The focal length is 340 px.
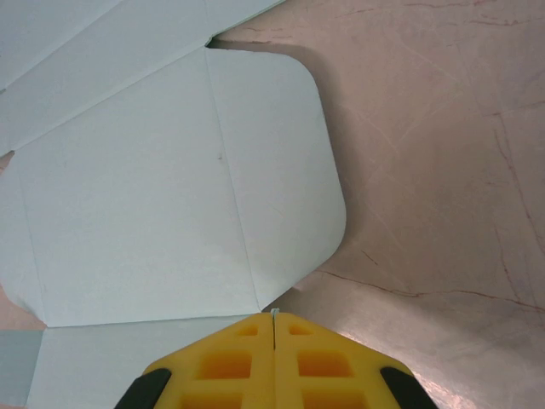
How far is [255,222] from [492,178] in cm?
7.6

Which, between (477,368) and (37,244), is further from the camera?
(37,244)

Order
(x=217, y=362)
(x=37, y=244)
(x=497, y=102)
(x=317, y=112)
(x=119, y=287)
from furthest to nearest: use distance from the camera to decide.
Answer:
1. (x=37, y=244)
2. (x=119, y=287)
3. (x=317, y=112)
4. (x=497, y=102)
5. (x=217, y=362)

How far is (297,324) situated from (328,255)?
0.039 m

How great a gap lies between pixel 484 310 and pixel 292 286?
0.204 ft

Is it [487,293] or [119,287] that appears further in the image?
[119,287]

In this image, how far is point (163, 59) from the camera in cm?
14.0

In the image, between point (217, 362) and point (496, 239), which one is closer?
point (217, 362)

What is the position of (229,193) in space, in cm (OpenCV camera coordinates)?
(-1.5, -0.5, 12.8)

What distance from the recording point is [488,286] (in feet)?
0.323

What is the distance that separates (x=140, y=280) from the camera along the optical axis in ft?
0.502

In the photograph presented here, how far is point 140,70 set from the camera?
14.6cm

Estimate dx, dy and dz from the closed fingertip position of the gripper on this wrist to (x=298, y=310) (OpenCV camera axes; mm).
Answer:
(10, 5, 35)

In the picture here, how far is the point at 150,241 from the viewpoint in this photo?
14.8 centimetres

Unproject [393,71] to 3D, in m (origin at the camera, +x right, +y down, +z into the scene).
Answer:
(0.039, -0.042, 0.104)

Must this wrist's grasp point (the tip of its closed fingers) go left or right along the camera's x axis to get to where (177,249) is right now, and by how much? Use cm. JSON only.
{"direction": "left", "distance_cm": 4.0}

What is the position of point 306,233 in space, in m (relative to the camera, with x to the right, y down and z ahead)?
(0.013, 0.010, 0.117)

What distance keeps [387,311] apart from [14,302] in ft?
0.734

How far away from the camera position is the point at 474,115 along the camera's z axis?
0.095 meters

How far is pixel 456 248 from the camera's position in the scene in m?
0.101

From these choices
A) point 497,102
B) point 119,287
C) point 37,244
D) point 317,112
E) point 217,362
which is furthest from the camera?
point 37,244

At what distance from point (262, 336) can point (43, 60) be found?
0.623 ft

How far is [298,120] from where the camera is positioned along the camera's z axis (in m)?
0.115

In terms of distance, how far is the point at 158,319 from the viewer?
0.493ft

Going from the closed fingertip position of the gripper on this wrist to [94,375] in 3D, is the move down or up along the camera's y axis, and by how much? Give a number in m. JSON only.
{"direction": "down", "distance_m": 0.050}

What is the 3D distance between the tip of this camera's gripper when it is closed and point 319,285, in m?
0.035

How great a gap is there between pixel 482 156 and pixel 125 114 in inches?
5.55
